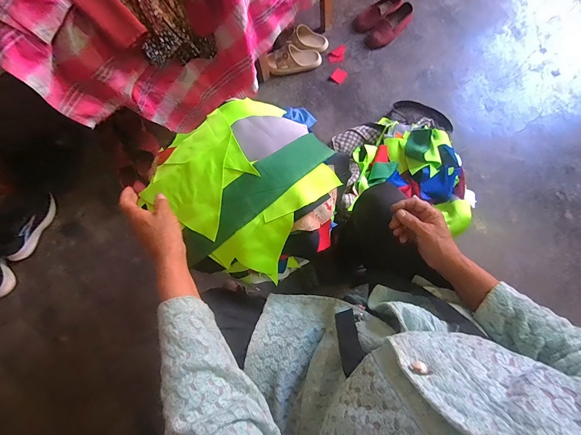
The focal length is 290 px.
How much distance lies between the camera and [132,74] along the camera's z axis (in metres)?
0.71

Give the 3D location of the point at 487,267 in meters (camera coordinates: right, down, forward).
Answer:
(0.642, 0.164, 0.948)

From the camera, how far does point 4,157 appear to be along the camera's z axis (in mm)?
951

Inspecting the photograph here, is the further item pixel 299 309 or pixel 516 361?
pixel 299 309

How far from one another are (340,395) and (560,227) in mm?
1022

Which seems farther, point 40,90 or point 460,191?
point 460,191

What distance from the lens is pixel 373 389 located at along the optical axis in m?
0.30

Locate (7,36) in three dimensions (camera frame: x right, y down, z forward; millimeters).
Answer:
(-520, -333, 536)

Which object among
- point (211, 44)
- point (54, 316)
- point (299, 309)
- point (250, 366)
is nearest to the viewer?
point (250, 366)

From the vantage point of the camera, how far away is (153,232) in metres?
0.40

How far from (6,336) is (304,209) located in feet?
3.23

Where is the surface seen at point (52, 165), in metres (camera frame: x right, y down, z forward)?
(-0.830, -0.183, 1.022)

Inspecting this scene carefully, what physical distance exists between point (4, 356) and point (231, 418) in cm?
94.3

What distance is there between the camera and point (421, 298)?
1.460 ft

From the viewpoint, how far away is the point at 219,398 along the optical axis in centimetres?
32.2

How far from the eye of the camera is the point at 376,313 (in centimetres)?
46.1

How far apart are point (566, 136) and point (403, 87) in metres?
0.59

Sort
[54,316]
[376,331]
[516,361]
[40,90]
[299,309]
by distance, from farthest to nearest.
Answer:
1. [54,316]
2. [40,90]
3. [299,309]
4. [376,331]
5. [516,361]

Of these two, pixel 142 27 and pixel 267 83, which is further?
pixel 267 83

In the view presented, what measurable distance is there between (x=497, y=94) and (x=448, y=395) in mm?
1215

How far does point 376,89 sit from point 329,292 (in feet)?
2.61

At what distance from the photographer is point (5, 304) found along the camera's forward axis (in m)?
0.89

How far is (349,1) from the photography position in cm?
125.4
